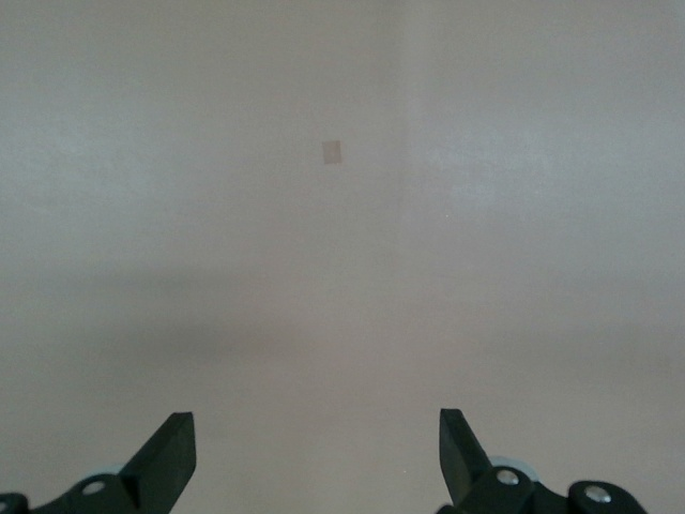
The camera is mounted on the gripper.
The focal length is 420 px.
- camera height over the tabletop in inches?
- 22.0 inches
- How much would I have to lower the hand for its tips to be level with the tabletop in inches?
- 15.9 inches
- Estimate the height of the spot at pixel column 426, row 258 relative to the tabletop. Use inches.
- 0.0 inches
